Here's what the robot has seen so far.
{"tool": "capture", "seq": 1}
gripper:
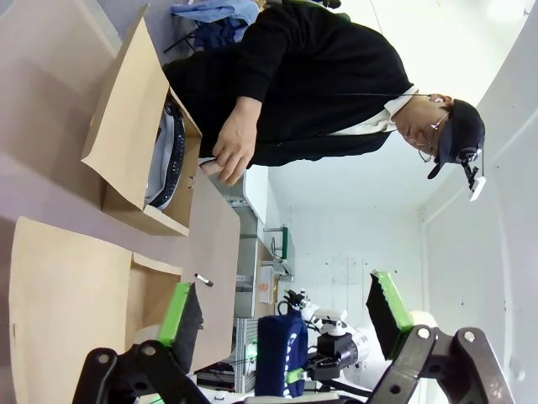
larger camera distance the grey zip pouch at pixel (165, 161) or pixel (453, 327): Pixel (453, 327).
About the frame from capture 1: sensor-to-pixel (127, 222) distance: 52 centimetres.
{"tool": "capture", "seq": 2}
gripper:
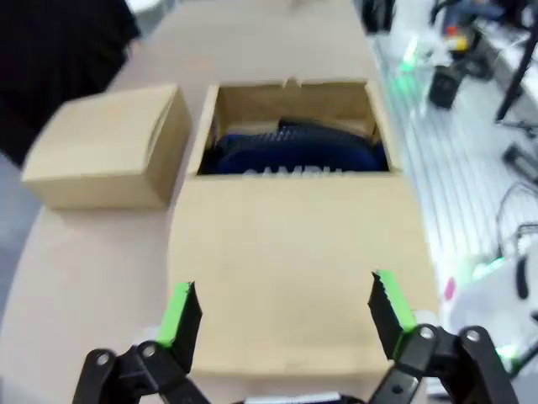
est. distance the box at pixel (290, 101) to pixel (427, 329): 41 centimetres.
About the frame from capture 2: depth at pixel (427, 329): 9 centimetres.
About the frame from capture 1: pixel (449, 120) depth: 59 centimetres.
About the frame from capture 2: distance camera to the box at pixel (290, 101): 45 centimetres.
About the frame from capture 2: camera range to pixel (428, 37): 73 centimetres.
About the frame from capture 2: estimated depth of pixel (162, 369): 8 centimetres.
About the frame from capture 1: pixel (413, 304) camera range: 329 centimetres.
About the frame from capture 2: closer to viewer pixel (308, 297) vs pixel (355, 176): Pixel (308, 297).
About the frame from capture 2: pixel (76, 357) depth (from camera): 31 centimetres.
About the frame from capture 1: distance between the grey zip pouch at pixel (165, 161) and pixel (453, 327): 304 centimetres.
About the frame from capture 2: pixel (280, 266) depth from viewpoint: 27 centimetres.
